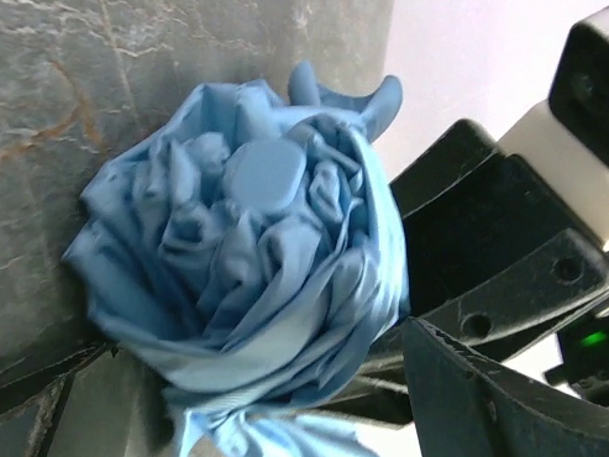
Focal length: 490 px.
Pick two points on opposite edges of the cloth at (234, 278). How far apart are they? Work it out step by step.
Actual size ≈ 8.4 cm
Edges: (85, 284), (405, 273)
Size in the image = sqrt((405 - 85)^2 + (284 - 273)^2) = 320 px
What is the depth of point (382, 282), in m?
0.123
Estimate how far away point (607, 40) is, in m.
0.142
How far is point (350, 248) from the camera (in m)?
0.118
